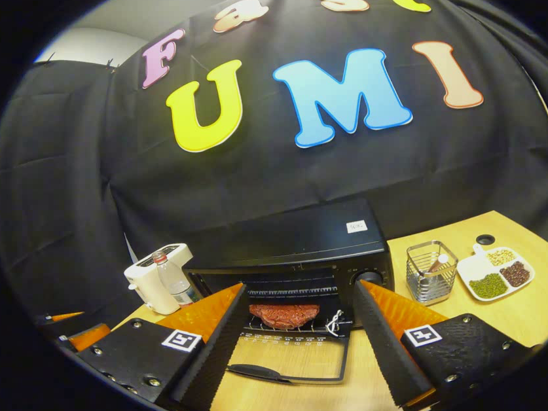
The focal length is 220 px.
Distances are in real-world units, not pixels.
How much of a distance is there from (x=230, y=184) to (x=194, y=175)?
0.151 meters

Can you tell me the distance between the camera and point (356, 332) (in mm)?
282

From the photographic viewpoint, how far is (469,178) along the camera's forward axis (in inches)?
16.31

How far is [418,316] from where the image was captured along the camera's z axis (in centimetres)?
7.4

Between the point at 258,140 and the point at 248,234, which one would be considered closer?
the point at 248,234

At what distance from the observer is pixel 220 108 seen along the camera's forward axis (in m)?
0.588

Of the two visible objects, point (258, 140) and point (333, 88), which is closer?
point (333, 88)

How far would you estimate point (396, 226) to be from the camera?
21.03 inches

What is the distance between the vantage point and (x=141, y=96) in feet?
2.212

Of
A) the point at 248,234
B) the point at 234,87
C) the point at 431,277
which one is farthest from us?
the point at 234,87

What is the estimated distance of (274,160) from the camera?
59.7 cm

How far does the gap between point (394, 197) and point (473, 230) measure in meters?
0.274

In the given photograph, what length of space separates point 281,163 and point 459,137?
55.1 cm

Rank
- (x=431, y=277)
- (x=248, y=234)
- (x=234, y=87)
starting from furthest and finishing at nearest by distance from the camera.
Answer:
1. (x=234, y=87)
2. (x=248, y=234)
3. (x=431, y=277)

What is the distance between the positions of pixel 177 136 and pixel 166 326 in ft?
2.405

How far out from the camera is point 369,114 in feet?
1.566

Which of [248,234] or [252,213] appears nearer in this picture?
[248,234]

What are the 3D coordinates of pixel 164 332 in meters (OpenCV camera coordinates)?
(-0.052, 0.065, 0.069)

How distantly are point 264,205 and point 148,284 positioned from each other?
16.80 inches

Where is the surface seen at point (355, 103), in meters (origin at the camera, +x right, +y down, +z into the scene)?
(0.217, -0.318, 0.479)

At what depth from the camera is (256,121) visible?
579mm

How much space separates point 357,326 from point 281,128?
0.574 metres

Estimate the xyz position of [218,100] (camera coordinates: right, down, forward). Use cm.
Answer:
(-19.0, -38.2, 58.9)
